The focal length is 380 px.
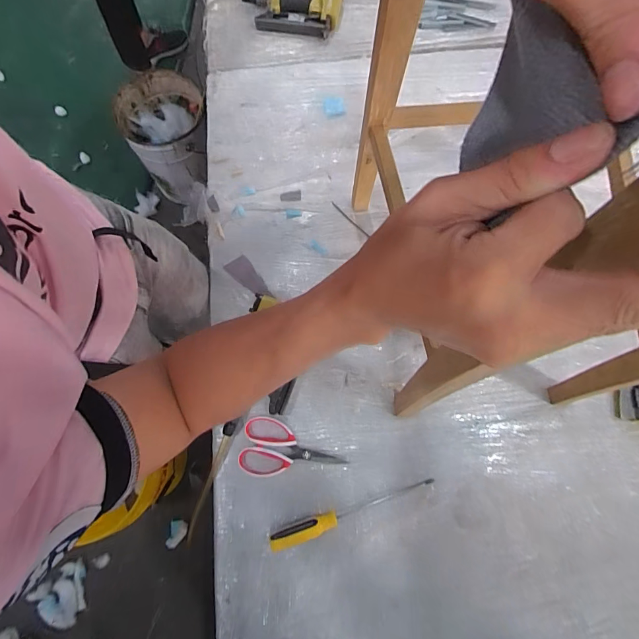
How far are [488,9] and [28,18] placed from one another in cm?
202.8

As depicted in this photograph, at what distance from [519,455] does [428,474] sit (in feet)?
0.545

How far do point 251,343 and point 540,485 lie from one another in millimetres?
634

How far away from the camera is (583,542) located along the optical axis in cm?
63.6

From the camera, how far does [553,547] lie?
0.631m

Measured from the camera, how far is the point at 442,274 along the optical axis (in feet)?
0.511

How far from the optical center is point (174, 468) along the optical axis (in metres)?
1.058

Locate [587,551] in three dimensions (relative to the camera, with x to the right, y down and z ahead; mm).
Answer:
(444, 384, 633)

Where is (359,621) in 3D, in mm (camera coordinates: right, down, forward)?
(62, 465, 590)

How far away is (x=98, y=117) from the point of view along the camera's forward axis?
62.13 inches

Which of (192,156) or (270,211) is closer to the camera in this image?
(270,211)

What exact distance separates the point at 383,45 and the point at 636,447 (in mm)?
766

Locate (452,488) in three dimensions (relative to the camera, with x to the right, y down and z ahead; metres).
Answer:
(0.231, 0.293, 0.664)

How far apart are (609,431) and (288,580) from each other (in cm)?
61.3

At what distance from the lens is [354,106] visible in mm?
862

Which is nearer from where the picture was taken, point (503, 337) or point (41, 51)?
point (503, 337)

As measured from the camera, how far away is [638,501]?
658mm

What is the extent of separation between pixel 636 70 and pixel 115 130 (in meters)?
1.867

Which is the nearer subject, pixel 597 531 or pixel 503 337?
pixel 503 337

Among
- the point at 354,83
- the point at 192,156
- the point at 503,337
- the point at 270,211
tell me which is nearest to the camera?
the point at 503,337

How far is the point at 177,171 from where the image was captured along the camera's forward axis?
127.6 centimetres

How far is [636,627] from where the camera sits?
1.937 feet

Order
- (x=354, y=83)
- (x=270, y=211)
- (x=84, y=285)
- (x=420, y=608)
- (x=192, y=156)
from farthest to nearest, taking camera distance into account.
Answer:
1. (x=192, y=156)
2. (x=354, y=83)
3. (x=270, y=211)
4. (x=420, y=608)
5. (x=84, y=285)
